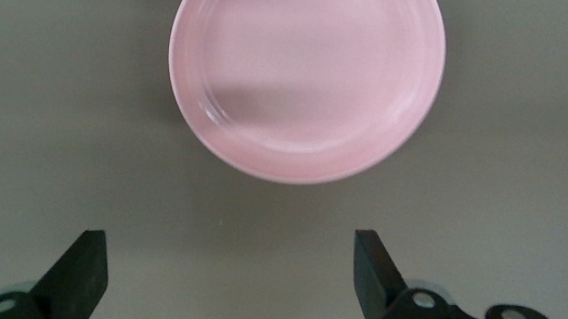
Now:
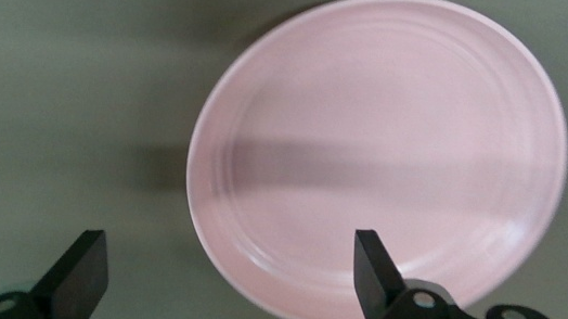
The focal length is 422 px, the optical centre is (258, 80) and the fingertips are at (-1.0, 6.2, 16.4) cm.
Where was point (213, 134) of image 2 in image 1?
[185, 41]
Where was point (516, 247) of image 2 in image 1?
[417, 111]
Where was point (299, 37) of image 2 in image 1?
out of view
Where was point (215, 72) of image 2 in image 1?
out of view
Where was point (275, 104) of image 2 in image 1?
[232, 15]
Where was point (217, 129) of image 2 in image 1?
[188, 37]
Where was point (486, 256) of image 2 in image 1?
[396, 123]
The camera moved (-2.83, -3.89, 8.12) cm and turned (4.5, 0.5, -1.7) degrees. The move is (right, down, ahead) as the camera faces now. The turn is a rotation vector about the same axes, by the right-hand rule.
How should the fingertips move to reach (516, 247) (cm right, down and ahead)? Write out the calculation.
Same point in image 1: (417, 111)
Lens distortion: small
Corrected for the turn = (417, 111) rotated by (-4.5, -0.5, 1.7) degrees = (413, 149)
Parallax in x = 413 - 516 = -103 px
Pixels from centre = 413 - 258 = 155 px
Depth = (focal length · move right - pixels from centre · move ahead) / parallax = (422 · (-2.83) - 155 · 8.12) / (-103) = (-1194.26 - 1258.6) / (-103) = -2452.86 / (-103) = 23.8 cm
Right of the camera ≈ 14.8 cm
Down from the camera ≈ 9.6 cm
From the fingertips = (right, down, depth) - fingertips = (14.8, 9.6, 23.8) - (-1.0, 6.2, 16.4) = (15.8, 3.4, 7.4) cm
Between the fingers? no
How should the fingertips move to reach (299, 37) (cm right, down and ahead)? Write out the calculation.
Same point in image 1: out of view, so can't triangulate
Estimated depth ≈ 19.6 cm
Right of the camera = (x - centre x) · depth / focal length = (299 - 258) · 19.6 / 422 = 1.9 cm
Down from the camera = (y - centre y) · depth / focal length = (37 - 80) · 19.6 / 422 = -2.0 cm
From the fingertips = (right, down, depth) - fingertips = (1.9, -2.0, 19.6) - (-1.0, 6.2, 16.4) = (2.9, -8.2, 3.2) cm
Between the fingers? no
